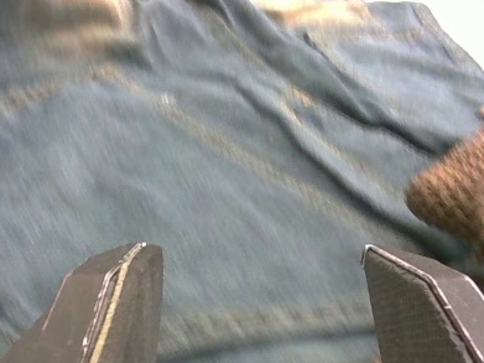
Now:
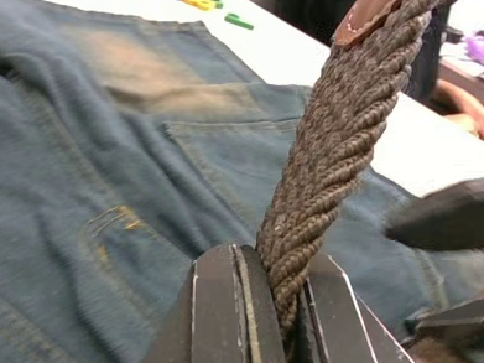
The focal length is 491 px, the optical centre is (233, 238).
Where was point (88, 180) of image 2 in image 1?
[262, 70]
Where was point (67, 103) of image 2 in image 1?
[232, 14]
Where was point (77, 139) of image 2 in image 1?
[246, 42]
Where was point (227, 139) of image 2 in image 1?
[356, 46]
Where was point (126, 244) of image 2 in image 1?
[311, 114]
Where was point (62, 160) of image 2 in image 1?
[240, 57]
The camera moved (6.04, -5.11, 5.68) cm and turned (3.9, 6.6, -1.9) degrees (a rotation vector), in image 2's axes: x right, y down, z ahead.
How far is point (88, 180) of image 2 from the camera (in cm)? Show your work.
Match in image 1: (262, 70)
Lens distortion: small
With the camera's turn undone = (262, 70) rotated by (-3.9, -6.6, 1.9) degrees = (210, 107)
Parallax in x = 210 - 88 = 122 px
Pixels from centre = 210 - 233 = -23 px
Depth = (focal length · move right - pixels from centre · move ahead) / parallax = (491 · 6.04 - (-23) · 5.68) / 122 = (2965.64 - (-130.64)) / 122 = 3096.28 / 122 = 25.4 cm
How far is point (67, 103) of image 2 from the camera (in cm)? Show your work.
Match in image 1: (232, 14)
Lens distortion: small
With the camera's turn undone = (232, 14) rotated by (-3.9, -6.6, 1.9) degrees = (183, 51)
Parallax in x = 183 - 67 = 116 px
Pixels from centre = 183 - 233 = -50 px
Depth = (focal length · move right - pixels from centre · move ahead) / parallax = (491 · 6.04 - (-50) · 5.68) / 116 = (2965.64 - (-284)) / 116 = 3249.64 / 116 = 28.0 cm
